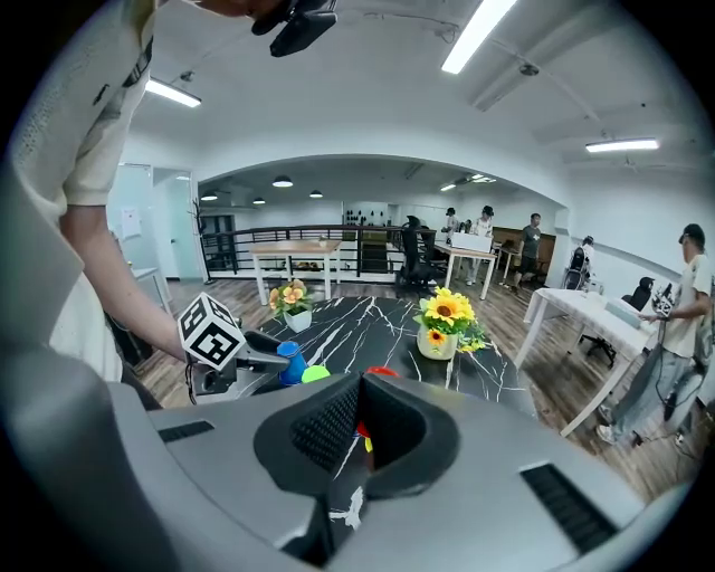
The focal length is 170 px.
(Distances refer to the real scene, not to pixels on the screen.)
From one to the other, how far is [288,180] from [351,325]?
4733 millimetres

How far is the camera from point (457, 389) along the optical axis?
1.059 ft

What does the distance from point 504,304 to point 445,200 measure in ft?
12.727

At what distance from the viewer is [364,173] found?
4.232m

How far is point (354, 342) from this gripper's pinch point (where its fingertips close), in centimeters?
38.2

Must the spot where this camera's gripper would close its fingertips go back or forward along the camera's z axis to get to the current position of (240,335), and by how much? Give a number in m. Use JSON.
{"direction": "forward", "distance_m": 0.110}

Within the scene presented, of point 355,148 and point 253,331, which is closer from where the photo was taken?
point 253,331

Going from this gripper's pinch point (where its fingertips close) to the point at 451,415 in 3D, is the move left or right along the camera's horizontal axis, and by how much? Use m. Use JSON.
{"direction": "right", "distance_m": 0.042}

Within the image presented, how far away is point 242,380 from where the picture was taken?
1.039 feet

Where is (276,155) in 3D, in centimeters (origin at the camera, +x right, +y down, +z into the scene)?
(-146.9, -231.5, 224.2)

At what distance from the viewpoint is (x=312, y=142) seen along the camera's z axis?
2177 mm

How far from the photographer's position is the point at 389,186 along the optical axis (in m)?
4.439

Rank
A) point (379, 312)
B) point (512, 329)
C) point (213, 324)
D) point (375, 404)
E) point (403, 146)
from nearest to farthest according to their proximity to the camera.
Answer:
point (375, 404), point (213, 324), point (379, 312), point (512, 329), point (403, 146)

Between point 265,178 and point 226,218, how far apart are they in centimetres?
185.9

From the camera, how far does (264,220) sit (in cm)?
461.9

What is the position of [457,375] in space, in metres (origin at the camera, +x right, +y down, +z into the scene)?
(0.236, 0.211, 0.358)

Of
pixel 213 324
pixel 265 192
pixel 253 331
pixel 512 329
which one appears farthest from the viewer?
pixel 265 192

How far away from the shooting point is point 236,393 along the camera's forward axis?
0.924 ft

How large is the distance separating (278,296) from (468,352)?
57.6cm

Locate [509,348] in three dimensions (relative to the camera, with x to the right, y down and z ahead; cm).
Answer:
(161.8, 62.8, 143.7)

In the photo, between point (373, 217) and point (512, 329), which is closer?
point (512, 329)

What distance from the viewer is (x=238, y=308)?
6.644 feet

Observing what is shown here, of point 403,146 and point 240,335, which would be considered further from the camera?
point 403,146

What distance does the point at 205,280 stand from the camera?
276.4 centimetres

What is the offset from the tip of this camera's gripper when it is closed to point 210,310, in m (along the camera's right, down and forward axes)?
(-0.205, -0.026, 0.081)

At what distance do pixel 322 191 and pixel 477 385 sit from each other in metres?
5.258

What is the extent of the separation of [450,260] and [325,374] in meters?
2.544
